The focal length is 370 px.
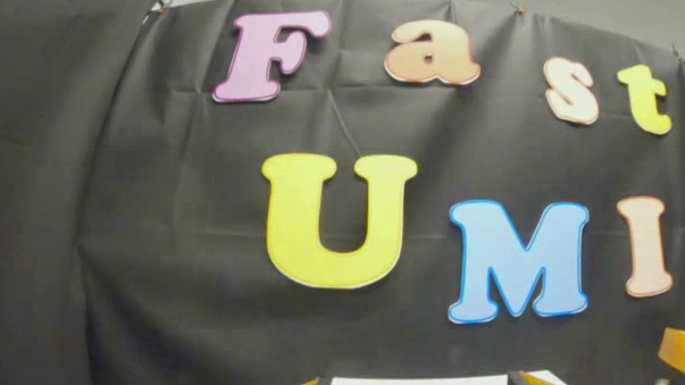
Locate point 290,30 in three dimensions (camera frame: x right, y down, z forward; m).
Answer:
(-0.173, -0.533, 0.959)

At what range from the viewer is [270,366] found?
2.332 feet

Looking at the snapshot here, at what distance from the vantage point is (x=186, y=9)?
0.987 m

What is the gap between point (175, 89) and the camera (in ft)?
2.958

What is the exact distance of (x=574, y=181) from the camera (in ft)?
2.580

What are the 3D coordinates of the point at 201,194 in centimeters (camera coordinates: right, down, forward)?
(-33.6, 0.1, 81.7)

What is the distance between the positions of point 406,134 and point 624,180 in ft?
2.046

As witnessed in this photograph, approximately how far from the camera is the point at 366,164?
2.720 ft

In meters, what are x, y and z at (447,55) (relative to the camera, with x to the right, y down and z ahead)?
(0.262, -0.425, 0.885)

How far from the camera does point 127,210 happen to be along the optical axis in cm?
79.3

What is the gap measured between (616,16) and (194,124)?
9.037ft

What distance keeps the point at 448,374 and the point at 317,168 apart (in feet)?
2.007

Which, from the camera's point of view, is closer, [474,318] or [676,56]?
[474,318]

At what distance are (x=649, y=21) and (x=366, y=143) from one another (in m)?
2.617

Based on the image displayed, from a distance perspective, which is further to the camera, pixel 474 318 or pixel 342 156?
pixel 342 156

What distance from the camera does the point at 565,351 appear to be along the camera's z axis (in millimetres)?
676

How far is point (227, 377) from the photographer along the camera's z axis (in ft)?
2.315

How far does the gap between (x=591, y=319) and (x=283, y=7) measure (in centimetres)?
131.7

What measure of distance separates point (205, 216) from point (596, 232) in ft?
3.154

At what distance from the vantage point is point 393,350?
718mm

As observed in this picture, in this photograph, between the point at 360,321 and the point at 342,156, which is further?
the point at 342,156
